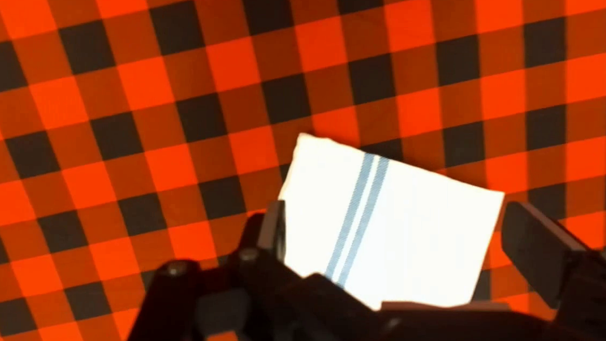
**Work out how far the surface at [29, 313] is from the camera's viewpoint.**
43.5 centimeters.

**Work out how far the surface at [464, 238] is from the camera's viewpoint.**
40.5 centimeters.

**Distance, the surface at [82, 56] to the surface at [394, 282]?**
37.2 centimeters.

**How long would a straight line from the surface at [464, 238] to the surface at [90, 195] be?**
37.9 centimeters.

**Can you see whether the surface at [82, 56] or the surface at [394, 282] is farther from the camera?**
The surface at [394, 282].

**How far is the surface at [29, 313] from the surface at [138, 263]?**
13.4 centimeters.

